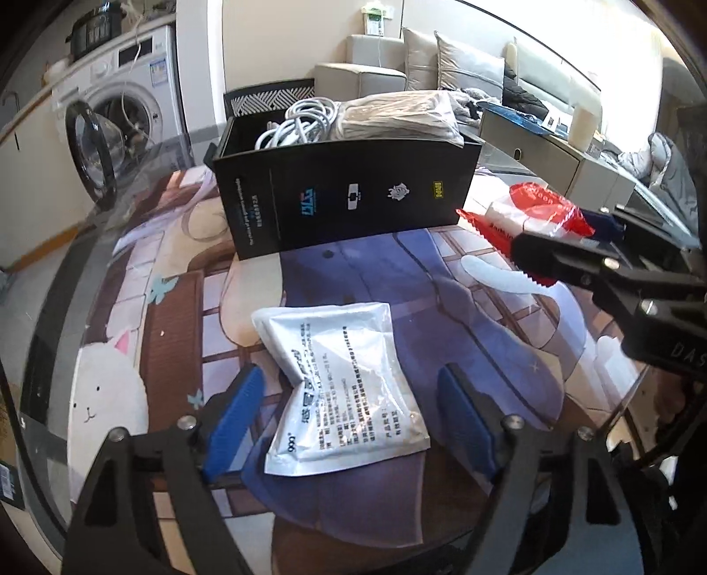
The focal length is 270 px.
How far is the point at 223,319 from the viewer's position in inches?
5.69

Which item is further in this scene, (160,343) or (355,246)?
(355,246)

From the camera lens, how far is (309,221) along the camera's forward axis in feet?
0.56

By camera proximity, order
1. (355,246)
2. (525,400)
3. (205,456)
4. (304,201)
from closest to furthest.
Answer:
(205,456), (525,400), (304,201), (355,246)

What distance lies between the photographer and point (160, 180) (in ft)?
0.88

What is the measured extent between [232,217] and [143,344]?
9.7 cm

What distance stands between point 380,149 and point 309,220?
64 millimetres

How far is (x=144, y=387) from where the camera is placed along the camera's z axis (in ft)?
0.36

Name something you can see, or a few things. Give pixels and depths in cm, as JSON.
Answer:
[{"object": "white printed pouch", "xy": [345, 389], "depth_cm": 11.4}]

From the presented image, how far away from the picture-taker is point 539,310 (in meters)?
0.16

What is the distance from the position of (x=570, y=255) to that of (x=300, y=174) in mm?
144

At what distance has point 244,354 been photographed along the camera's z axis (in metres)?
0.13

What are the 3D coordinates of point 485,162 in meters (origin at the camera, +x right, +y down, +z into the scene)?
(0.204, -0.199, 0.341)

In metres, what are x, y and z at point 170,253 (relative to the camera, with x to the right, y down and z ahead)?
(-0.144, -0.032, 0.179)

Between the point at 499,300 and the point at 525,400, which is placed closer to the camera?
the point at 525,400

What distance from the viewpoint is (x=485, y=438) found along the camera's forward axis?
0.07 metres

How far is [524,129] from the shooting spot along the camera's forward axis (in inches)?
22.79

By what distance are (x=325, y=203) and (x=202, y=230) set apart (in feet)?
0.37
